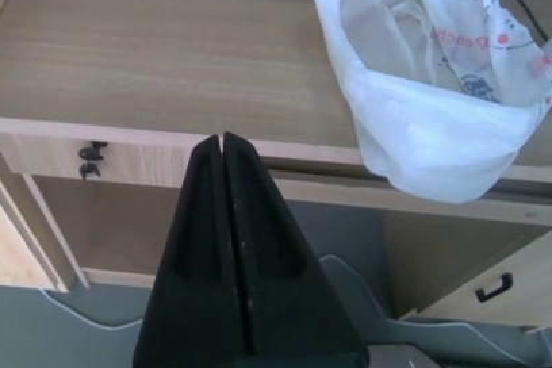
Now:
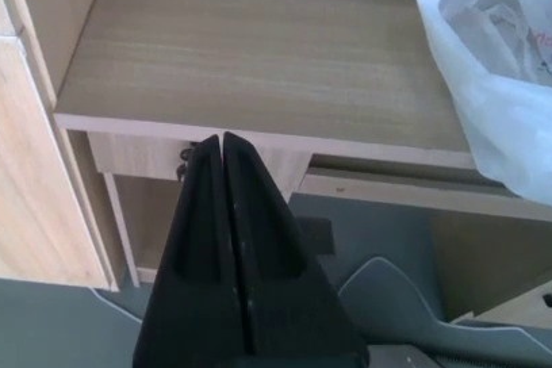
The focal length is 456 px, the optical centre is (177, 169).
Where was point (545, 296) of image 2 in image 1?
[477, 292]
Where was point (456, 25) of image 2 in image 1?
[356, 21]
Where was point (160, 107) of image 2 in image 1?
[54, 106]
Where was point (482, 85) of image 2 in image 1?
[360, 81]
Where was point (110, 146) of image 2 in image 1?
[16, 147]
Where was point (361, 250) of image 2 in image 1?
[313, 249]
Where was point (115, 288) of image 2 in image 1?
[63, 289]
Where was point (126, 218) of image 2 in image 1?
[59, 218]
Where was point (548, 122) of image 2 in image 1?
[419, 117]
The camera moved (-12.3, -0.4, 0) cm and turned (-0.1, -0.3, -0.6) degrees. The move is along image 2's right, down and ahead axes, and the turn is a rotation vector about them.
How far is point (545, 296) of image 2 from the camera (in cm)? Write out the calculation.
In image 1: (477, 292)
Lens distortion: small
With the camera's turn undone = (477, 292) rotated by (0.1, 0.3, 0.6) degrees = (479, 295)
Shift in x = 479 − 545 = -66 px
Pixels from centre = 479 − 177 = 302 px
Depth = (focal length × move right − pixels from centre × move ahead) ÷ shift = (456 × (-12.3) − 302 × 0) ÷ (-66) = (-5608.8 − 0) ÷ (-66) = -5608.8 ÷ (-66) = 85.0 cm
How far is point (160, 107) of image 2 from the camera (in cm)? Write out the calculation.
In image 1: (54, 106)
Lens distortion: small
With the camera's turn undone = (54, 106) rotated by (0.1, 0.3, 0.6) degrees = (57, 104)
Shift in x = 57 − 160 = -103 px
Pixels from centre = 57 − 177 = -120 px
Depth = (focal length × move right − pixels from centre × move ahead) ÷ shift = (456 × (-12.3) − (-120) × 0) ÷ (-103) = (-5608.8 − 0) ÷ (-103) = -5608.8 ÷ (-103) = 54.5 cm
